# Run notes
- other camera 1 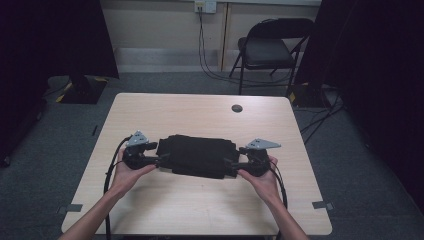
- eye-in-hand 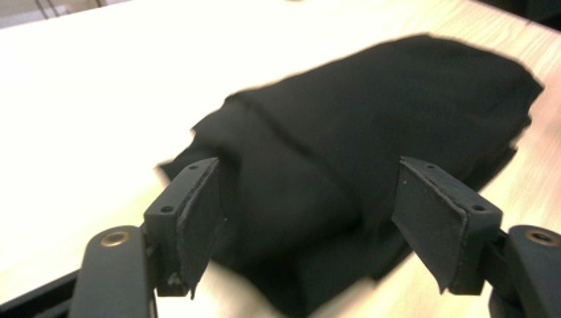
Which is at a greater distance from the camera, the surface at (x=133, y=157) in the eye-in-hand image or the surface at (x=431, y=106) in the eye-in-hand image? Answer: the surface at (x=431, y=106) in the eye-in-hand image
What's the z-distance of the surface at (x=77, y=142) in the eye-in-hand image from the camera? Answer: 21.5 cm
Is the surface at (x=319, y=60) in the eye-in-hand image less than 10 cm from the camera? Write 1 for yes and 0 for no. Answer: 0
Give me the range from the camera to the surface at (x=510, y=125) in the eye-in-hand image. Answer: 26.2 cm
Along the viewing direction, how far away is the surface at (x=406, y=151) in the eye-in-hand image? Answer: 21.6 cm
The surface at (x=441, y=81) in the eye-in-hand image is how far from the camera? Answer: 28.0 cm
